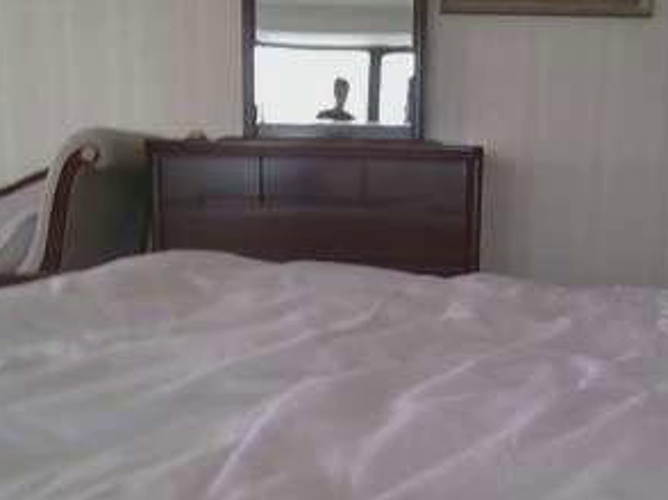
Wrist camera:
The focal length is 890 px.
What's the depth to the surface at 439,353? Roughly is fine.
34 inches
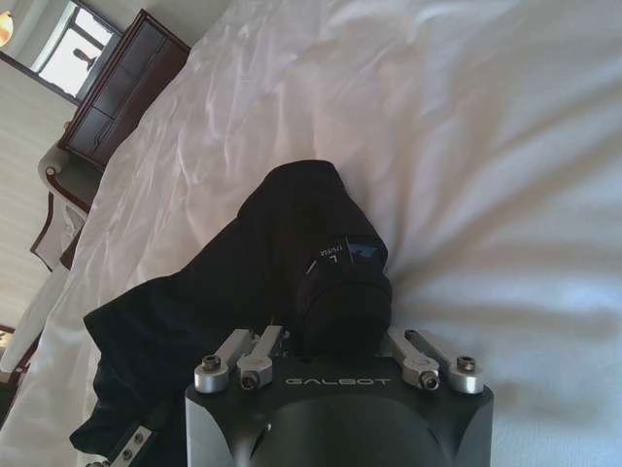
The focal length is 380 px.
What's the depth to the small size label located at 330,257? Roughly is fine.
7 inches
